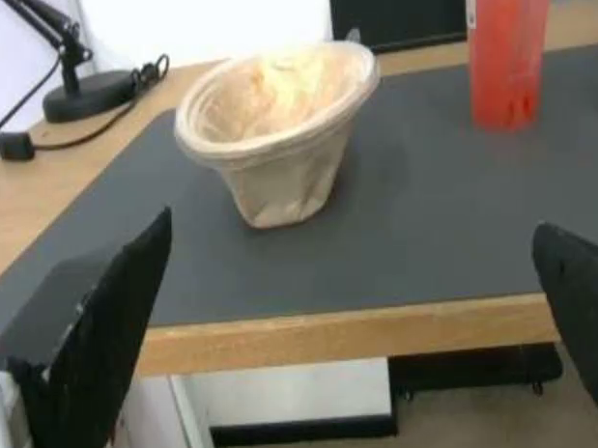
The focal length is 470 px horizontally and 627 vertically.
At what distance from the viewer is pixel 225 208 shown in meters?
0.39

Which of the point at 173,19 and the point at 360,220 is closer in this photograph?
the point at 360,220

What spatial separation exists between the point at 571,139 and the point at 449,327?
0.20 metres

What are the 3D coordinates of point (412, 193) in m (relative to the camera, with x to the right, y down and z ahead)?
(0.085, -0.017, 0.350)

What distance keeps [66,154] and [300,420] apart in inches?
33.64

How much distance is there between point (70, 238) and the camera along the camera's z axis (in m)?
0.39

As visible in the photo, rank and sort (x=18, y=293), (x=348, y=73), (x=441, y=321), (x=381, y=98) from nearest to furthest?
(x=441, y=321)
(x=18, y=293)
(x=348, y=73)
(x=381, y=98)

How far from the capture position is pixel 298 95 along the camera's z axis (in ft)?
1.42

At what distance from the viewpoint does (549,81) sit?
47.4 cm

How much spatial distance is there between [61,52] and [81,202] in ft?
1.21

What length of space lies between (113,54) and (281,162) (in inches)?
28.72

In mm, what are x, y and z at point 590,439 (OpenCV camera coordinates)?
(695, 386, 1087)

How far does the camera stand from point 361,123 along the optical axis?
0.48m

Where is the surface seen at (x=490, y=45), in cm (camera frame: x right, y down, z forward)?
(15.6, -10.9, 38.2)

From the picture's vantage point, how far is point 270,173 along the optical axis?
306 mm

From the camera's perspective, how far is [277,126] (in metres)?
0.43

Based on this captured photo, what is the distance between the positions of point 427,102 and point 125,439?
1.11m

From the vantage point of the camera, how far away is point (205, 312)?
0.945 ft

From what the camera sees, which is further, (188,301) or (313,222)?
(313,222)

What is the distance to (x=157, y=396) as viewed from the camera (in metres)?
1.20

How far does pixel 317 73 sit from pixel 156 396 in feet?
3.16

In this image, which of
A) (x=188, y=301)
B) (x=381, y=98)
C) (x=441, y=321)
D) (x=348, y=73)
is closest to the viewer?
(x=441, y=321)

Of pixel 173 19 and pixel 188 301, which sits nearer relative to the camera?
pixel 188 301
